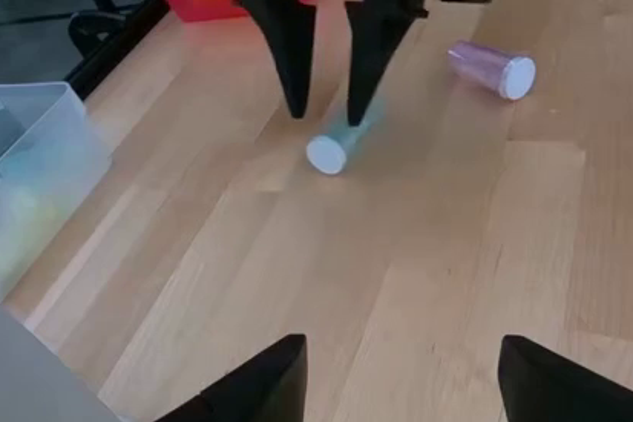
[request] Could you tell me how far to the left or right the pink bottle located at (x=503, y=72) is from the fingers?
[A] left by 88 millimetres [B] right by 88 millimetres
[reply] B
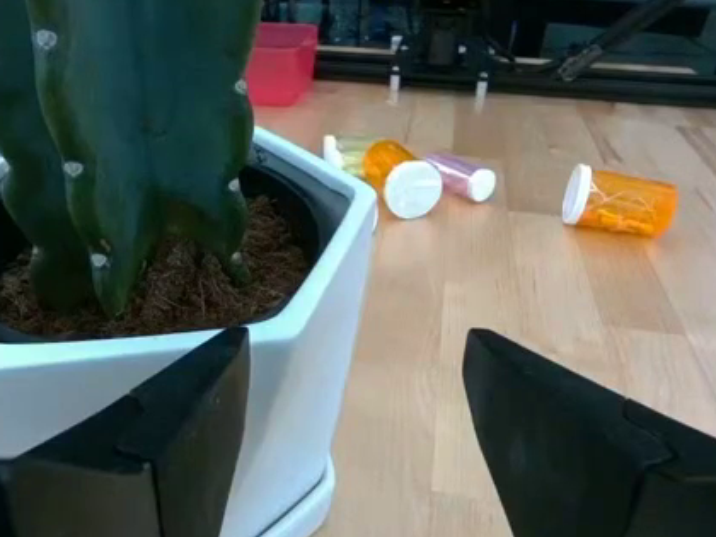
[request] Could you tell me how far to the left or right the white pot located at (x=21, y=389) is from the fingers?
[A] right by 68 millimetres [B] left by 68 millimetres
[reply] B
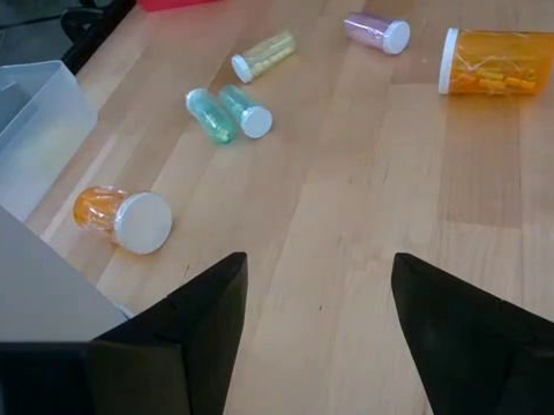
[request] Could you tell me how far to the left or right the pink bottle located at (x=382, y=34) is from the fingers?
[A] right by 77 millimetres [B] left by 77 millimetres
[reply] A
